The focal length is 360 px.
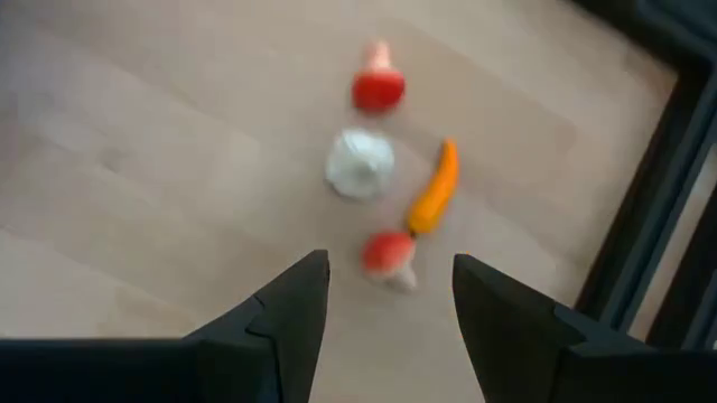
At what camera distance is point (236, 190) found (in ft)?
0.62

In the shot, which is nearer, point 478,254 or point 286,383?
point 286,383

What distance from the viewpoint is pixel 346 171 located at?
18.5cm

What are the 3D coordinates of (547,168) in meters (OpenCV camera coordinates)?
(0.110, -0.020, 0.214)

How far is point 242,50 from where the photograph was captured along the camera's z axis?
188 mm

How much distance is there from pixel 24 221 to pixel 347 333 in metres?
0.17

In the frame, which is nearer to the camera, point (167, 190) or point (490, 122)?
point (167, 190)

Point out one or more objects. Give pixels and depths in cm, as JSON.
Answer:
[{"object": "white bulb", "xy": [359, 163], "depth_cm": 18.0}, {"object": "orange stick", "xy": [436, 189], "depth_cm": 19.3}]

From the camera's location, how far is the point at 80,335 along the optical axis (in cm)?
17.7

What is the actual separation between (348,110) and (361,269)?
0.09m

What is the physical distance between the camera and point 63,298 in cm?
17.6

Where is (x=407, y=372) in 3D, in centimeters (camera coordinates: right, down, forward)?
(2.5, 9.5, 20.2)

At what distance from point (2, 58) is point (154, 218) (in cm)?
10.1

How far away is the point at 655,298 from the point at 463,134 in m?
0.15

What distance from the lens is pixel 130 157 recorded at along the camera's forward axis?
0.591 ft

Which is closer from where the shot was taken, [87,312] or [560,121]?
[87,312]

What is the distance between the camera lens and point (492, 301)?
3.18 inches

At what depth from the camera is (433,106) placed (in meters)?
0.20
